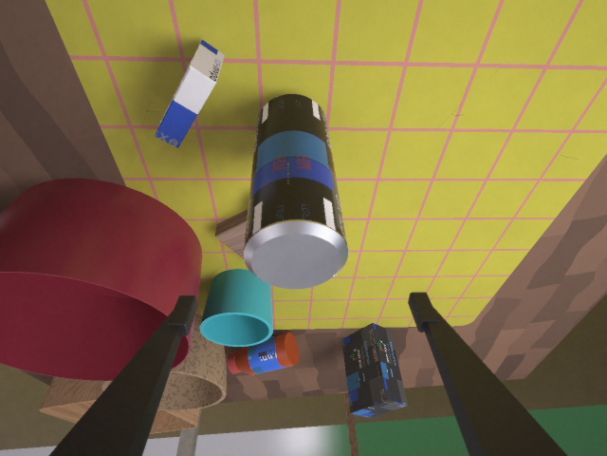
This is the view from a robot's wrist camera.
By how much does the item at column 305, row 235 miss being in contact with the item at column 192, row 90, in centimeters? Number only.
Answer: 4
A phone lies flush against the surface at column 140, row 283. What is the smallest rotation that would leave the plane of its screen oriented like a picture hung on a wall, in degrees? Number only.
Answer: 1
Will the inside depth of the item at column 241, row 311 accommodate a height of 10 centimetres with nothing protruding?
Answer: Nope
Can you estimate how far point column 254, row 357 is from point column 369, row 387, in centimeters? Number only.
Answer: 16
